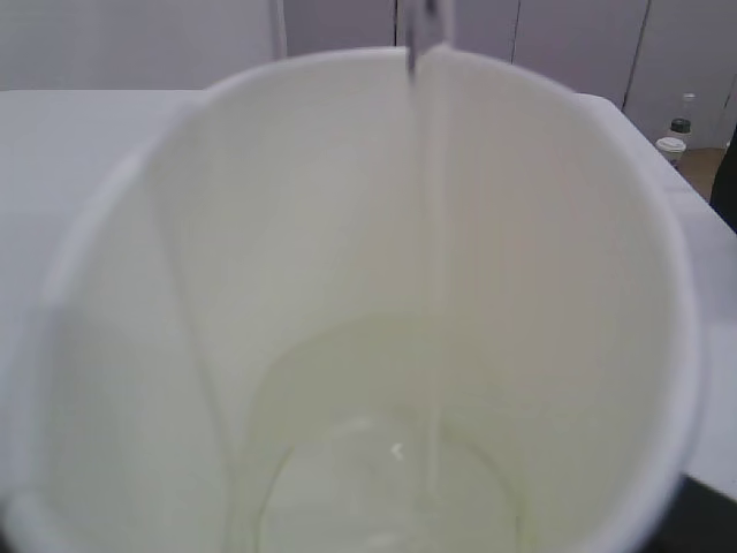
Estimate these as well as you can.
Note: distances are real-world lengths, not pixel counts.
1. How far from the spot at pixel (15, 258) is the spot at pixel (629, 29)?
1.894 m
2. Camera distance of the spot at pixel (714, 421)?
0.229 m
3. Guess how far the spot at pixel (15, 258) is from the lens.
0.325 m
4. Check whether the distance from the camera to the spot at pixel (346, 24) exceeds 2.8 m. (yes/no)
no
